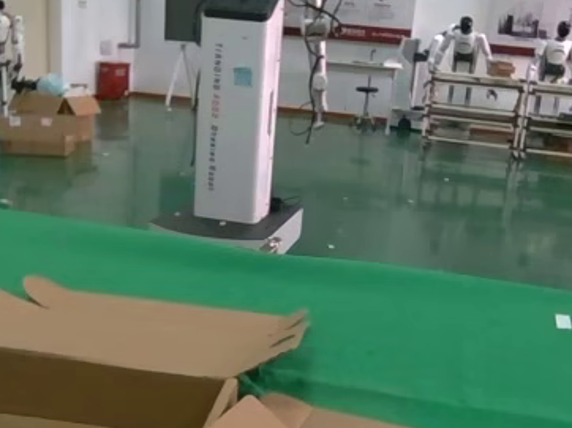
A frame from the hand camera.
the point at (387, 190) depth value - 14.3 feet
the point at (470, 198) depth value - 14.1 feet
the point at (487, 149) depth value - 19.2 feet
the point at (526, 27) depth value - 19.7 feet
